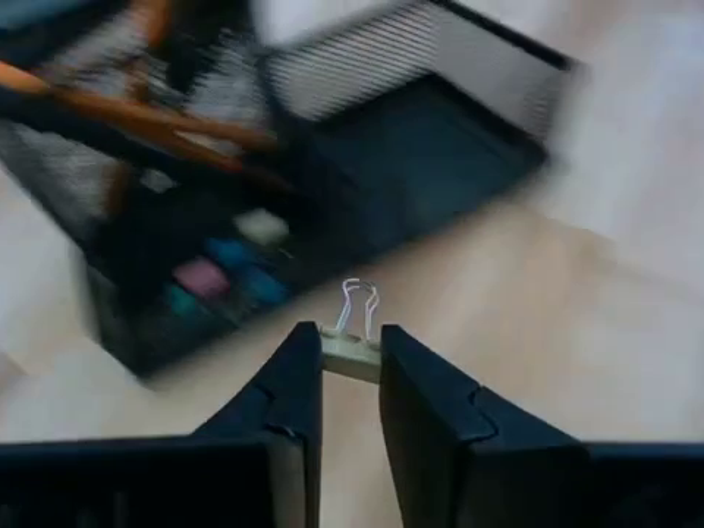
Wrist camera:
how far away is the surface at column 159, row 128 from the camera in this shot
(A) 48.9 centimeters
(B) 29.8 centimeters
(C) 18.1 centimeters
(C) 18.1 centimeters
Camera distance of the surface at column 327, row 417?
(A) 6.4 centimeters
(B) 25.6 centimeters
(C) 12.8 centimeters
(A) 6.4 centimeters
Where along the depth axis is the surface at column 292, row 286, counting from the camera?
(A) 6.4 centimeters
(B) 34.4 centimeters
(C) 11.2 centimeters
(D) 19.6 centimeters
(D) 19.6 centimeters
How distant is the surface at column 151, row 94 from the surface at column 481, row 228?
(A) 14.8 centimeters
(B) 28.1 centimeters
(A) 14.8 centimeters
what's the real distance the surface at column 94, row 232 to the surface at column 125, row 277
2.5 centimeters
